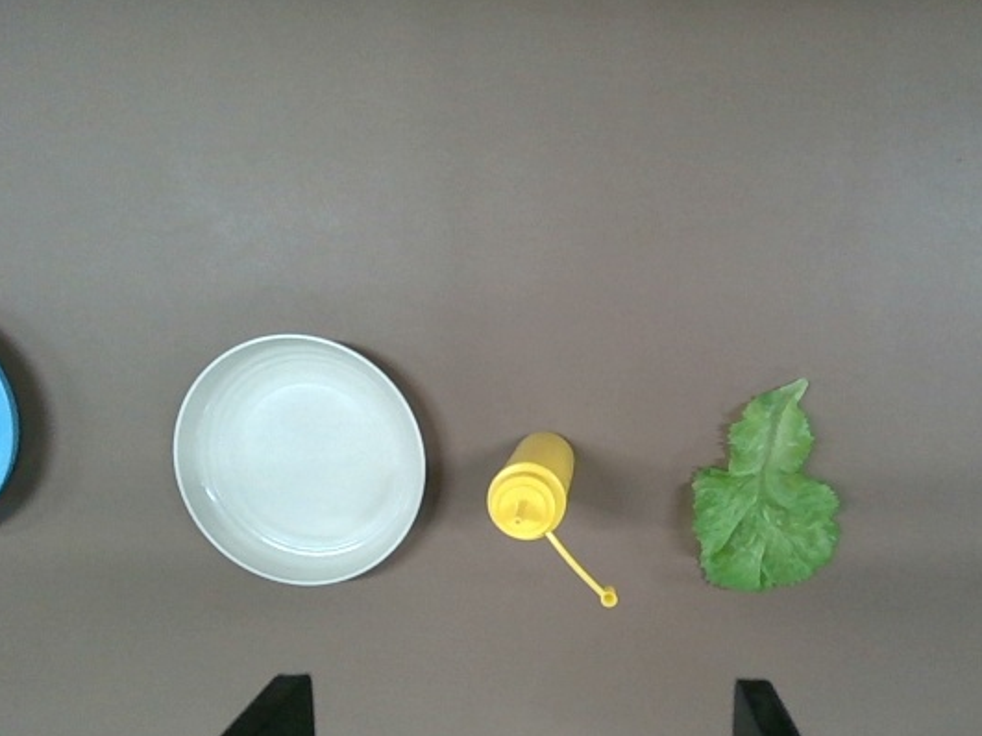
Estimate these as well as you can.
Is the target, the green lettuce leaf, left or right of where the fingers are?

Right!

What's the fingertip-to-target distance if the target is the yellow squeeze bottle?

It measures 25.9 centimeters.

tcp to the green lettuce leaf along the approach axis, how far

Around 37.9 centimeters to go.

